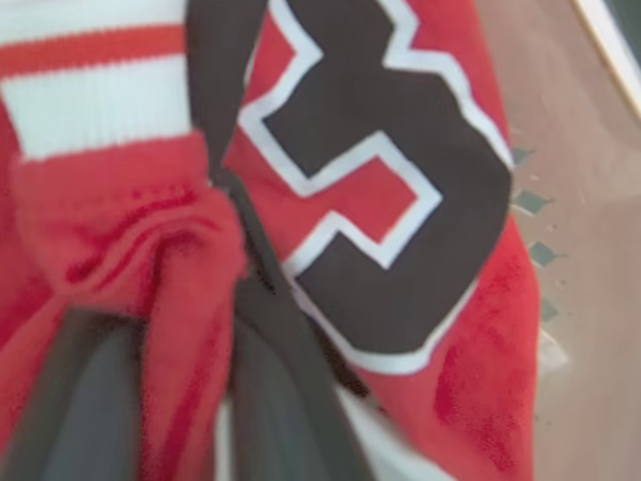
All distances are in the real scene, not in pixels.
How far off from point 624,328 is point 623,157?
4.0cm

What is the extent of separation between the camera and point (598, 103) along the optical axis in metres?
0.16

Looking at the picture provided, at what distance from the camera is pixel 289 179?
10.7 centimetres

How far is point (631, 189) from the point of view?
0.17 m

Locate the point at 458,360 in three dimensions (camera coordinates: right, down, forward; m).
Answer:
(0.023, 0.020, 0.128)

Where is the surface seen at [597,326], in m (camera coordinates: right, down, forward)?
(0.064, 0.019, 0.184)

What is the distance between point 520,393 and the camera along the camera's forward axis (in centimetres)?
13.5

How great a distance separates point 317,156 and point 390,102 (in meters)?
0.01

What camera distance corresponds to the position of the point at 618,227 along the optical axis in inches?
6.88

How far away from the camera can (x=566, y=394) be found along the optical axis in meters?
0.19

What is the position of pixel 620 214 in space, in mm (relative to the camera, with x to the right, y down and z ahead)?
(66, -7, 174)

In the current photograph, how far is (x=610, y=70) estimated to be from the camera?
6.23 inches

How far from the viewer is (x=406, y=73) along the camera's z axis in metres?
0.10

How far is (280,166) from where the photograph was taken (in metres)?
0.11
